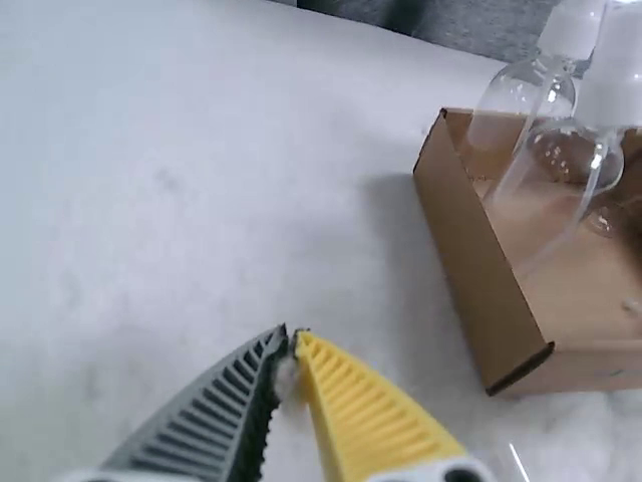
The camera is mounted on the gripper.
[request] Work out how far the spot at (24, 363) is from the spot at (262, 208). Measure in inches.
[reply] 5.3in.
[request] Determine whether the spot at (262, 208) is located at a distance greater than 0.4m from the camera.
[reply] No.
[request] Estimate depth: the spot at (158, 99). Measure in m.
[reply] 0.305m.
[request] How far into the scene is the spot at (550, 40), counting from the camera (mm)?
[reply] 205mm.
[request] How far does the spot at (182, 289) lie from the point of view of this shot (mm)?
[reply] 221mm.
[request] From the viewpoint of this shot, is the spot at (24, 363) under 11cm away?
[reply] No.
